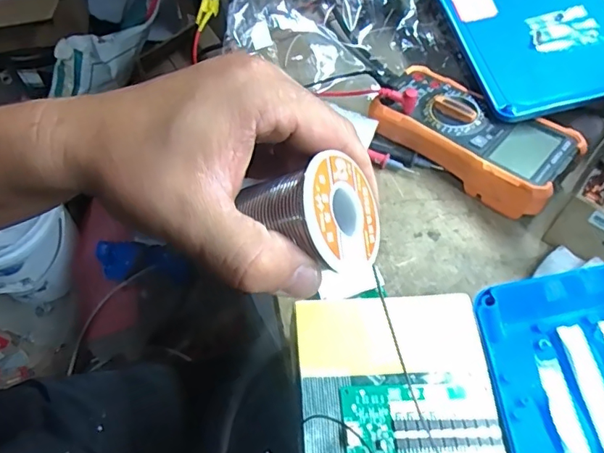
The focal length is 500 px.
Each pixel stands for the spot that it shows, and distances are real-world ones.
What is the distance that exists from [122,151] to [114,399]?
1.297ft

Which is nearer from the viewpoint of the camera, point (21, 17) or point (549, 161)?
point (549, 161)

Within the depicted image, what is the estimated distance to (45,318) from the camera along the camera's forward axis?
3.821 feet

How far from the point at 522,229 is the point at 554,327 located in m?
0.100

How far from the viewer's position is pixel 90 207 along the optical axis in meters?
1.198

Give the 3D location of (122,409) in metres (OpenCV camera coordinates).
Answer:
(-0.188, 0.189, 0.512)

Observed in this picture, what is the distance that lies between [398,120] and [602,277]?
0.682 feet

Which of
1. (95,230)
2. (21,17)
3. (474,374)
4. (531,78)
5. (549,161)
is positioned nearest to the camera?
(474,374)

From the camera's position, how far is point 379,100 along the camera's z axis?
473 mm

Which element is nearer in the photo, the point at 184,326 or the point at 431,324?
the point at 431,324

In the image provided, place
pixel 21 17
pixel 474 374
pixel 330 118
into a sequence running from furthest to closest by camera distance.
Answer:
1. pixel 21 17
2. pixel 474 374
3. pixel 330 118

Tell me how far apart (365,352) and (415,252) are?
13.9 cm

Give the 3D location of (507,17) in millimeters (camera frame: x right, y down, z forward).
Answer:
(196, -202, 498)

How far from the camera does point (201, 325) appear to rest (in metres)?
1.144

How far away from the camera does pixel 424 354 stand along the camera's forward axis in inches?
12.71

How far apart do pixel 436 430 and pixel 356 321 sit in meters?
0.078

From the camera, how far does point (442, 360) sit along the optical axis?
1.056 ft

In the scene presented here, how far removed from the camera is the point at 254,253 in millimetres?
191

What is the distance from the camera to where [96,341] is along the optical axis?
1.126 meters

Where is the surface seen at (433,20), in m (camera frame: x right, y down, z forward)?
(0.133, -0.211, 0.523)

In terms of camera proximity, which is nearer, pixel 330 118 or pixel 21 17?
pixel 330 118

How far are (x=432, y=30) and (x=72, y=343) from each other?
101.0 cm

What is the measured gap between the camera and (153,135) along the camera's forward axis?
8.05 inches
